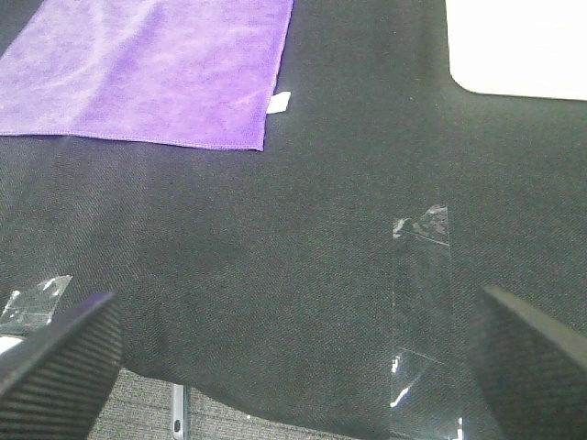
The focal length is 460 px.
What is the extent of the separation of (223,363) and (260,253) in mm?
87

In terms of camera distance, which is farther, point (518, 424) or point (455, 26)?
point (455, 26)

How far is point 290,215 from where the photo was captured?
1.252ft

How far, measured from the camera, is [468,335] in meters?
0.322

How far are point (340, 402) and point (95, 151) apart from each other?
311mm

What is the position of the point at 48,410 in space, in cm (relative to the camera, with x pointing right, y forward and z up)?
(-4.6, 8.7, -3.9)

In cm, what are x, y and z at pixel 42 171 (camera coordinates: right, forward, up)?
(-22.9, 42.3, 3.0)

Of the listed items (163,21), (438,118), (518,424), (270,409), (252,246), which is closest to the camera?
(518,424)

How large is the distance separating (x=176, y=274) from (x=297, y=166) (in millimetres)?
140

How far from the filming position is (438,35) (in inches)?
19.72

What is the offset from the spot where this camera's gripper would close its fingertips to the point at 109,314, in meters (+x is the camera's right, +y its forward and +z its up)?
(-0.045, -0.007, 0.004)

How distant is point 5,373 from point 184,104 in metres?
0.412

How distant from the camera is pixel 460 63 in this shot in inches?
18.58

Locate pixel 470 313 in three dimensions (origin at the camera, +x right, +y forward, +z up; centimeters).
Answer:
(12.6, 33.0, -7.8)

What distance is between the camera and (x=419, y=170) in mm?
402

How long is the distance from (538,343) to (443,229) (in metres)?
0.285

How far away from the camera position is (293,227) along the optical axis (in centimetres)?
37.5

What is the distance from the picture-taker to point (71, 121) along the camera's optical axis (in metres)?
0.460

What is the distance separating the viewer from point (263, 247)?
1.201 feet

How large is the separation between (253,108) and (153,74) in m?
0.122

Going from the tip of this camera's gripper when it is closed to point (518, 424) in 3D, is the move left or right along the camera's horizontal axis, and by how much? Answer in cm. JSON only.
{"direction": "right", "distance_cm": 4.8}

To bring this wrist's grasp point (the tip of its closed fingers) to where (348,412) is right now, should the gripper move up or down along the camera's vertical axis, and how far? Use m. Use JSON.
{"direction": "down", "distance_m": 0.103}

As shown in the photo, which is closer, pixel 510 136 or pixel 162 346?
pixel 162 346

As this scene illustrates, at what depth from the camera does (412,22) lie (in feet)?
1.691

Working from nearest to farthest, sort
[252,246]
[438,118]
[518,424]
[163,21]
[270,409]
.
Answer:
[518,424]
[270,409]
[252,246]
[438,118]
[163,21]

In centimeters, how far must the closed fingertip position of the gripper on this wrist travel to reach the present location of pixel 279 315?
22.0

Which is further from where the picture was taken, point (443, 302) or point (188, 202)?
point (188, 202)
